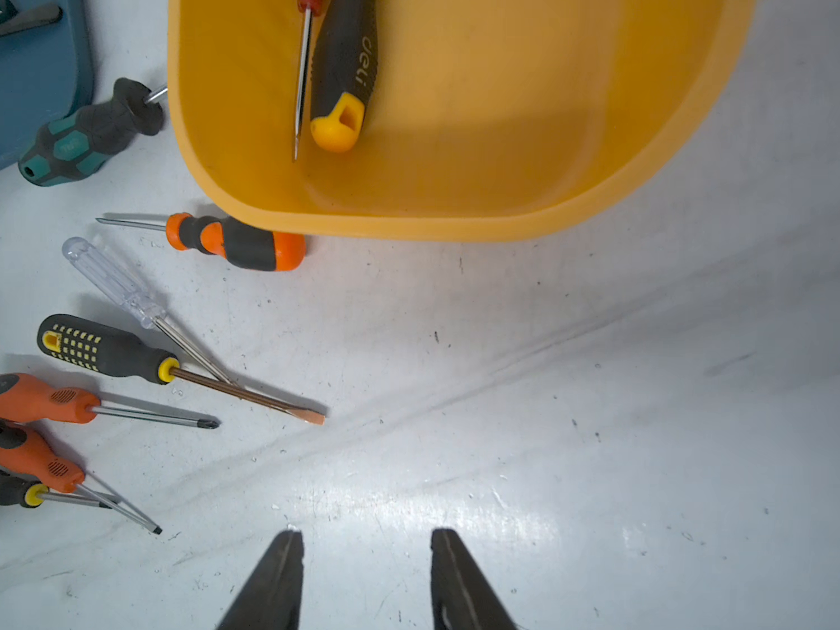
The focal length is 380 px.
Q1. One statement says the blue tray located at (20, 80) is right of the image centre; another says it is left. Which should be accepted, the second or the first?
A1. The second.

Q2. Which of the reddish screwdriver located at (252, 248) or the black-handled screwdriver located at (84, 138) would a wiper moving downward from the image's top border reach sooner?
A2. The black-handled screwdriver.

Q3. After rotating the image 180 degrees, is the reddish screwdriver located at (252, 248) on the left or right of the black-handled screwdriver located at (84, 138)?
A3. Left.

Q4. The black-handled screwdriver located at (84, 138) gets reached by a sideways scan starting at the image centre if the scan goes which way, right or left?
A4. Left.

